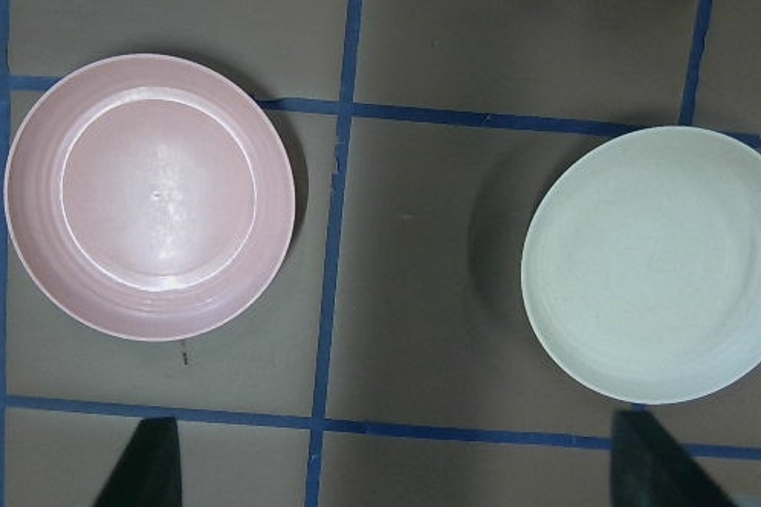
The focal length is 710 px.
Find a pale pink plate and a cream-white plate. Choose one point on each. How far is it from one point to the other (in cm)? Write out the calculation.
Pale pink plate: at (150, 196), depth ~ 50.8 cm
Cream-white plate: at (665, 263), depth ~ 51.3 cm
Difference in the image plane ~ 37.5 cm
Depth difference = 51.3 - 50.8 = 0.5 cm
Distance = sqrt(difference in the image plane**2 + depth difference**2) = sqrt(37.5**2 + 0.5**2) = 37.5 cm
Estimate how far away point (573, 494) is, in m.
0.549
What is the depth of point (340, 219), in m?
0.516
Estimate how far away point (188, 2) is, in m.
0.492
